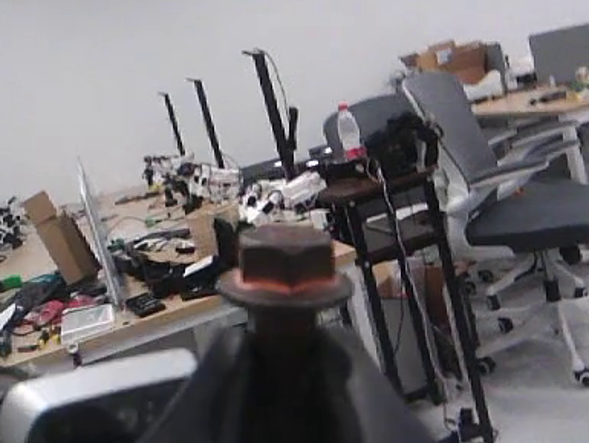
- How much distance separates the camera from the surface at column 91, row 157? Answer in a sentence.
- It's 4.60m away.
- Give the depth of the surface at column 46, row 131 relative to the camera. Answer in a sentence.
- The depth is 4.51m.
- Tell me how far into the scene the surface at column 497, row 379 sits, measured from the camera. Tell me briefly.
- 2.69m, roughly.
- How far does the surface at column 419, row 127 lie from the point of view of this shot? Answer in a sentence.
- Its depth is about 2.18m.
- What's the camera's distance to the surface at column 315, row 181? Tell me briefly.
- Somewhere near 2.15m.
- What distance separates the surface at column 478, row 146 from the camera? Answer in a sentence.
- I'd say 2.72m.
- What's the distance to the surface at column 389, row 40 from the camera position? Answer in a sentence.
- That's 4.81m.
